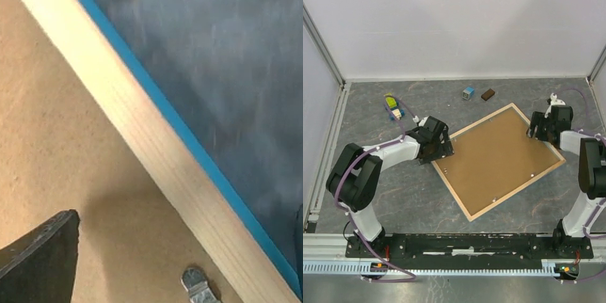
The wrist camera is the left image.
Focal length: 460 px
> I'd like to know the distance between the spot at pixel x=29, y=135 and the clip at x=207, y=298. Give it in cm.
8.6 cm
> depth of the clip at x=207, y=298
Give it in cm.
15.5 cm
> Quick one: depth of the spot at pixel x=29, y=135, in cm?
17.3 cm
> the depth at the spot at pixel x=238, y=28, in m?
0.152 m
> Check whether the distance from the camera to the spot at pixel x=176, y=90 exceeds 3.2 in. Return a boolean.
true
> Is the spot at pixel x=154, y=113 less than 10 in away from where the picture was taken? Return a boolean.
true
